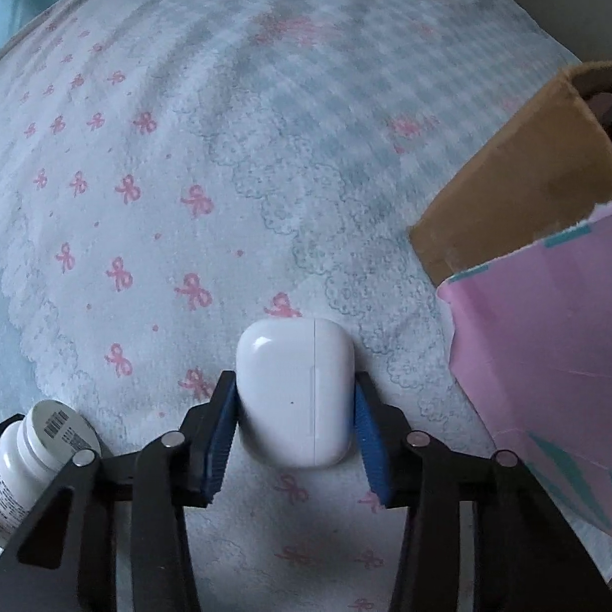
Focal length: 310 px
The white case at (295,392) to the open cardboard box at (518,176), how far (centimeters)? approx. 9.7 cm
Any idea how wide the white case at (295,392) is (centimeters)? approx. 4.1 cm
Is it the white case at (295,392) or the open cardboard box at (518,176) that's closer to the camera? the open cardboard box
